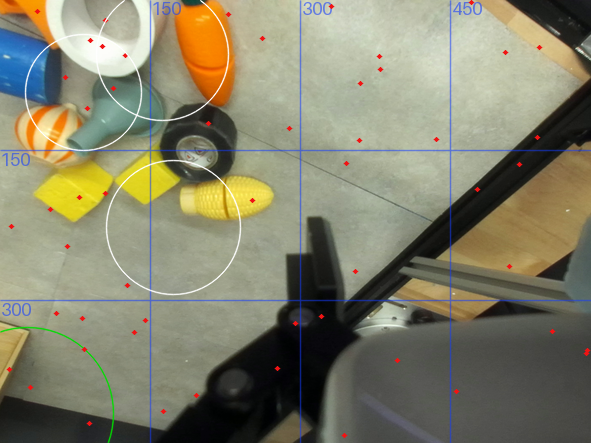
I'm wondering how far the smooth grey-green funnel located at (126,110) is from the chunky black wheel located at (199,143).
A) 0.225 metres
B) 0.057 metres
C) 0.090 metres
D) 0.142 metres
B
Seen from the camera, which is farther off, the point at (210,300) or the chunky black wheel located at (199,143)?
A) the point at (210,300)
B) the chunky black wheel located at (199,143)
A
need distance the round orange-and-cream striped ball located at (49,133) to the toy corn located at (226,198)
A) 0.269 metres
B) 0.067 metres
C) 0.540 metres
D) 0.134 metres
D
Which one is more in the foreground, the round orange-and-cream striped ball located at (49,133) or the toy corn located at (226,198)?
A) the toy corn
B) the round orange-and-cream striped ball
B
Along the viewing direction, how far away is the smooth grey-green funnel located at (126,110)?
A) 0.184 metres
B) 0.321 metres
B
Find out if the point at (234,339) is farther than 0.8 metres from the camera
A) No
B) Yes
A
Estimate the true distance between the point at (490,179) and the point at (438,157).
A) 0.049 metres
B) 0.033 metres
A
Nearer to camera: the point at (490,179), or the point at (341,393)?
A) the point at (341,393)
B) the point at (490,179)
A
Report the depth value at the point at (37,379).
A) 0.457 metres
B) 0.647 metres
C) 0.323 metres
B
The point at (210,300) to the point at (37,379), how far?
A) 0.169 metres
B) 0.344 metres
B
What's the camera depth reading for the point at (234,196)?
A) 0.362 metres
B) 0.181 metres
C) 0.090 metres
A
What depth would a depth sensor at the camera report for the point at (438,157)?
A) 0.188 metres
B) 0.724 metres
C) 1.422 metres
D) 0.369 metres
D
